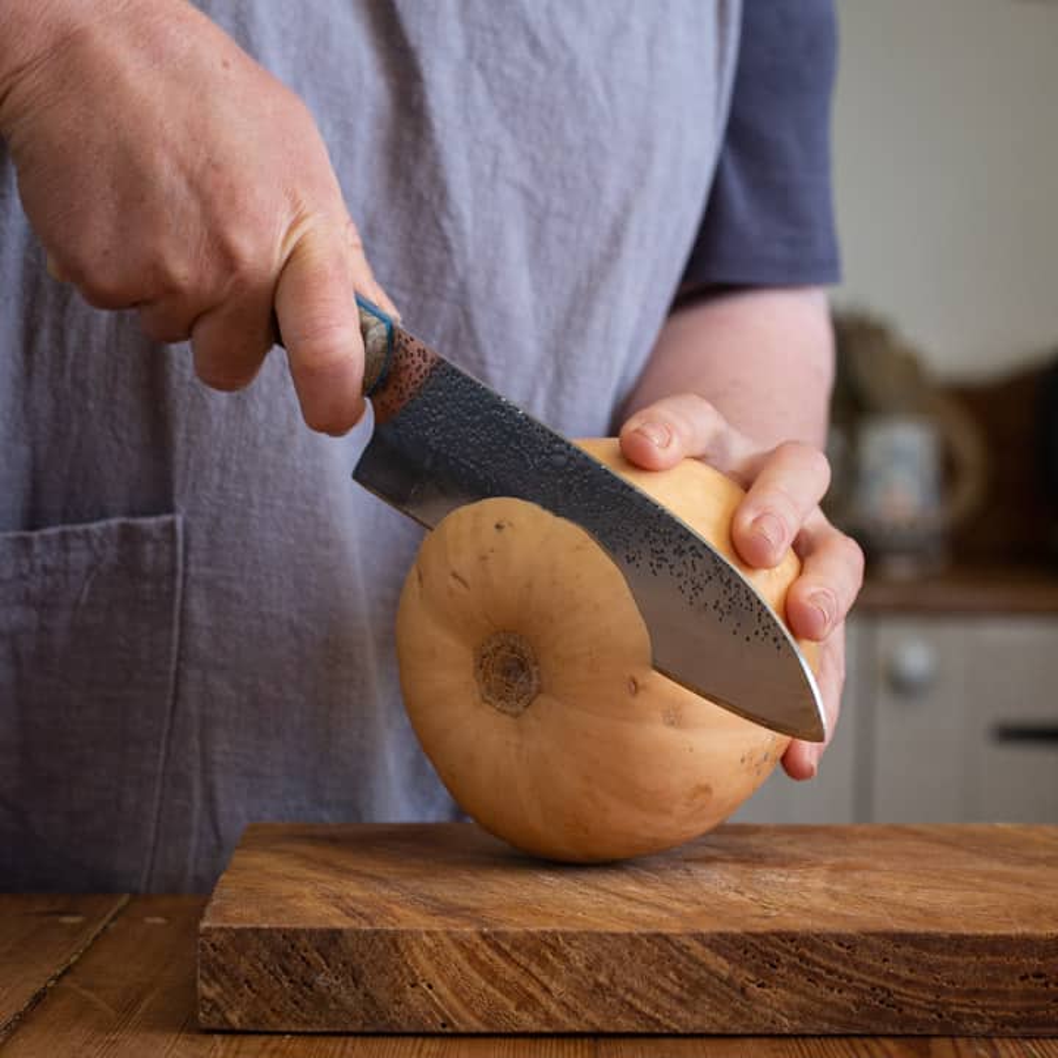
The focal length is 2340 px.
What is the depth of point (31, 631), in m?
0.897
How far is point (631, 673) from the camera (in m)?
0.771
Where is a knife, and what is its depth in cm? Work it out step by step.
Pixel: (626, 522)
Edge pixels: (366, 363), (825, 720)
Size in pixels = √((825 − 366)² + (720 − 363)²) = 581 px
Real size ≈ 19.1 cm
Distance from the camera = focal length × real size ÷ size in pixels = 2340 × 19.1 ÷ 581 = 76.9 cm
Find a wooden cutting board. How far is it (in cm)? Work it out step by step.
Pixel: (634, 936)
Edge pixels: (199, 936), (1057, 930)
Size in pixels = √((1057 − 199)² + (936 − 930)²) = 858 px
Real size ≈ 26.8 cm
Distance from the camera = focal length × real size ÷ size in pixels = 2340 × 26.8 ÷ 858 = 73.1 cm
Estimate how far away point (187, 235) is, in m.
0.766
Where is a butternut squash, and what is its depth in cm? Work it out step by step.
Pixel: (570, 681)
Edge pixels: (470, 504), (667, 845)
Size in pixels = √((667 − 470)² + (845 − 504)²) = 394 px
Real size ≈ 13.3 cm
Distance from the camera = focal length × real size ÷ size in pixels = 2340 × 13.3 ÷ 394 = 79.0 cm
